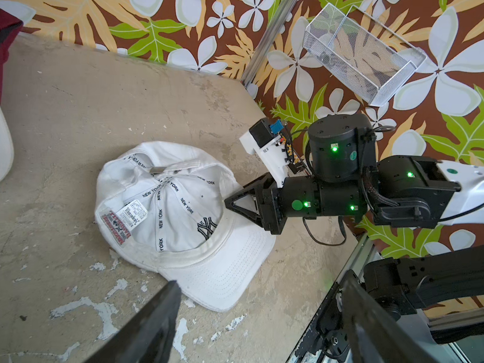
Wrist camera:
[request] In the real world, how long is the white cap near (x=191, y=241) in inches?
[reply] 11.2
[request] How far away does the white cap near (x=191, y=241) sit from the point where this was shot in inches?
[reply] 13.2
